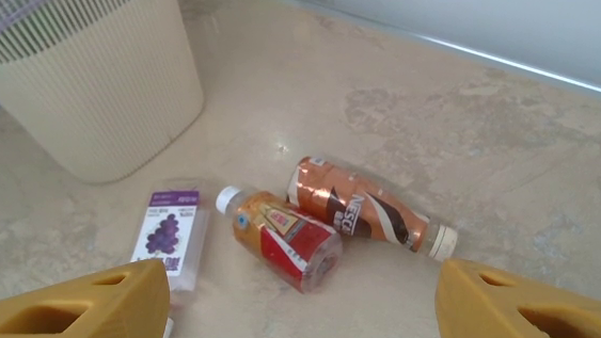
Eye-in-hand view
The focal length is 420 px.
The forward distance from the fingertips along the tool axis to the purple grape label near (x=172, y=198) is 28.6 centimetres.
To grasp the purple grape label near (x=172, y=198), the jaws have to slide left.
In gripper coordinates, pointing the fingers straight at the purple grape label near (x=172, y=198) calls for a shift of 13.6 centimetres to the left and 19.0 centimetres down.
